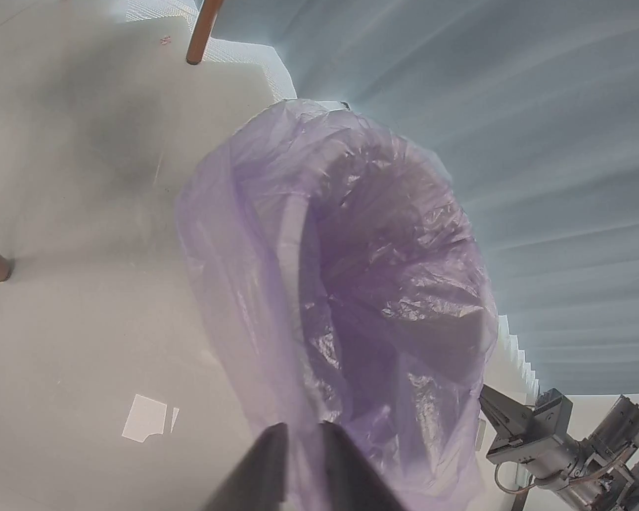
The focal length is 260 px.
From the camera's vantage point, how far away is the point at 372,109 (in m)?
0.458

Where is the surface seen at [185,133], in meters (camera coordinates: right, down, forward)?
(-0.193, -0.187, 0.337)

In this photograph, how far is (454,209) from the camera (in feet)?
0.618

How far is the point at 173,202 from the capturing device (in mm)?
303

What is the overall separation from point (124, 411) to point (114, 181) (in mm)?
276

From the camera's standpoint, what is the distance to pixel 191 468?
8.71 inches

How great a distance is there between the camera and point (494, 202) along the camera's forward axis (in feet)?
1.939

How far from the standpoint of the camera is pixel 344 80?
0.452m

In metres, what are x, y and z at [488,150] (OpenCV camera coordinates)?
(0.340, -0.219, 0.458)

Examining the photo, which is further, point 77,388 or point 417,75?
point 417,75

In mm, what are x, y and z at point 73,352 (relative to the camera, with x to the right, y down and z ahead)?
(-260, 94, 185)

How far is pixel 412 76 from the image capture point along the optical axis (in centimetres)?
38.8

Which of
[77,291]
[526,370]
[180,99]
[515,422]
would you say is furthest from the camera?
[526,370]

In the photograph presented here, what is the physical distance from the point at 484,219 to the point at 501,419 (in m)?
0.567

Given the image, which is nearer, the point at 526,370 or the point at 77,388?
the point at 77,388

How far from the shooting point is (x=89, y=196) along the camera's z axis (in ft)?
0.775

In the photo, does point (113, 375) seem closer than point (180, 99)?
Yes

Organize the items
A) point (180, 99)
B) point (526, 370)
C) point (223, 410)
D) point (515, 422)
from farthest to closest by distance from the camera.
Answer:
point (526, 370) → point (180, 99) → point (223, 410) → point (515, 422)

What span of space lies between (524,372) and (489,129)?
4.414 ft

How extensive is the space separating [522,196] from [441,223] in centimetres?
54.5

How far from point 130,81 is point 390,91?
1.406ft

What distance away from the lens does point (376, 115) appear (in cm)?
45.5

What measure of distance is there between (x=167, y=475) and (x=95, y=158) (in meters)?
0.407
